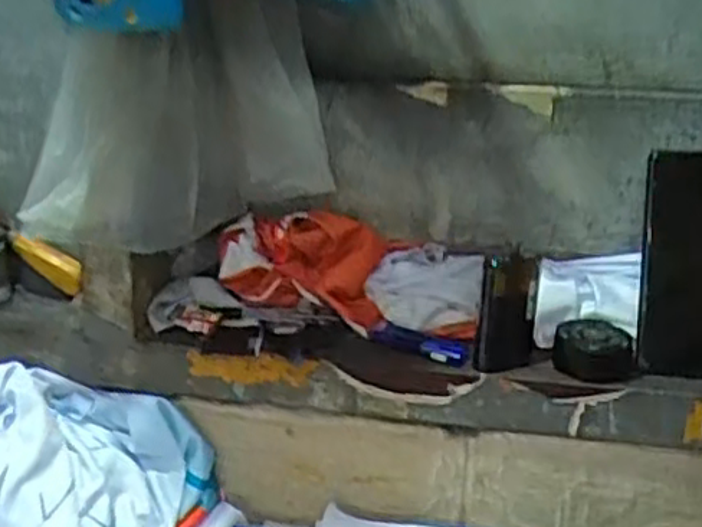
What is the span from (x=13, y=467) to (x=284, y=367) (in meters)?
0.21

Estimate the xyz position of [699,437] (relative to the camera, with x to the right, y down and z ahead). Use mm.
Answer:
(258, 128, 648)

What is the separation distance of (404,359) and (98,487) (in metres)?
0.26

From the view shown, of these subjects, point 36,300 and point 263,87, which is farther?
point 36,300

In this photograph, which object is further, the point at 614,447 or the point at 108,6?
the point at 614,447

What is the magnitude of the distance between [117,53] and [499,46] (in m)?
0.28

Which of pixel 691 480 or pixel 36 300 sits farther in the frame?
pixel 36 300

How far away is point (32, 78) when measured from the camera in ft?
2.19

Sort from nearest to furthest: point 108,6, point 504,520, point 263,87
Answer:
1. point 108,6
2. point 263,87
3. point 504,520

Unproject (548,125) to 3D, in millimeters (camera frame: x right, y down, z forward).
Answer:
(148, -103, 650)

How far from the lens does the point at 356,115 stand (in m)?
0.65

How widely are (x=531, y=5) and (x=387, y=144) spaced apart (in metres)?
0.17

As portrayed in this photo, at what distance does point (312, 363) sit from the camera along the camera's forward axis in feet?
2.16

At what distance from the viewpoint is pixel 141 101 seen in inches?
22.55

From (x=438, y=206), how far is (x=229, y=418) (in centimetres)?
24.4

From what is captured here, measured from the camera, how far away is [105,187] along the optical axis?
1.956 feet

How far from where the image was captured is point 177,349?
67.1 centimetres

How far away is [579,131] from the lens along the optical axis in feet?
2.15

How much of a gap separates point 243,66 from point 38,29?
0.540 feet

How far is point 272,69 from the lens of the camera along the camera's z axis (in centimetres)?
63.3

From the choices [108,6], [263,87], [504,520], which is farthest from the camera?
[504,520]

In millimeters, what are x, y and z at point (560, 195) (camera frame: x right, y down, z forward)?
(163, -53, 677)

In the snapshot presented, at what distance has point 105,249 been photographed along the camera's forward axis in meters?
0.64
